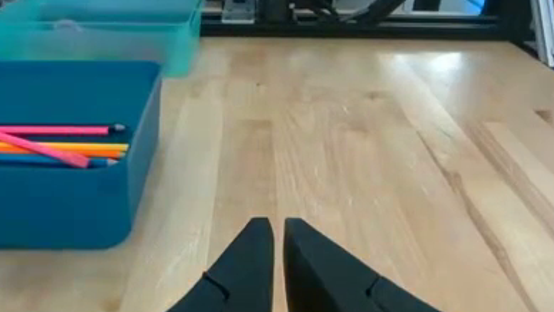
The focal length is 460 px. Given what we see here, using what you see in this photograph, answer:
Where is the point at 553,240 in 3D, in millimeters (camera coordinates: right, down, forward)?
(189, 58, 330)

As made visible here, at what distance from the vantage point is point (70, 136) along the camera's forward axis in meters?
0.416

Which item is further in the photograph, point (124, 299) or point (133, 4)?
point (133, 4)

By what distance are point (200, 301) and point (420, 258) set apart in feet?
0.875

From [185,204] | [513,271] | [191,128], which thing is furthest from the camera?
[191,128]

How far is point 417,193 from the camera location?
372mm

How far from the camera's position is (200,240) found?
31.1cm

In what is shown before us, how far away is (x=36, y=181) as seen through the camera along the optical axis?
261 millimetres

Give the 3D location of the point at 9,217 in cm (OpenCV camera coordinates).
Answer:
(-16.7, 3.8, 27.3)

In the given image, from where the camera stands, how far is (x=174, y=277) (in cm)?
27.9

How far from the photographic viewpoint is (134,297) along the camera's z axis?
26.4cm

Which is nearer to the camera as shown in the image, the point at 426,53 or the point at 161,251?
the point at 161,251

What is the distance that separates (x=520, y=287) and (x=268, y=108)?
11.31 inches

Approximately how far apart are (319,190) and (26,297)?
21.9 cm

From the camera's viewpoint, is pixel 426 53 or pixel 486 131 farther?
pixel 426 53

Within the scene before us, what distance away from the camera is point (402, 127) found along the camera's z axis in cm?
46.9

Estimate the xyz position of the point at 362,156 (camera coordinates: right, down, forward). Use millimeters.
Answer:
(75, 0, 419)

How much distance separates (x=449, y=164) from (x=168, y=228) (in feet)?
0.806

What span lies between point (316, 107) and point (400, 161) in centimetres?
12.5

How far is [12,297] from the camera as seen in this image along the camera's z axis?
25.7 centimetres

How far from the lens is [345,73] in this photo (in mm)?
589

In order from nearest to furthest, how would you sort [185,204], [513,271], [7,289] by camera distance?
1. [7,289]
2. [513,271]
3. [185,204]

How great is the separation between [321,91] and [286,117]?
79 mm
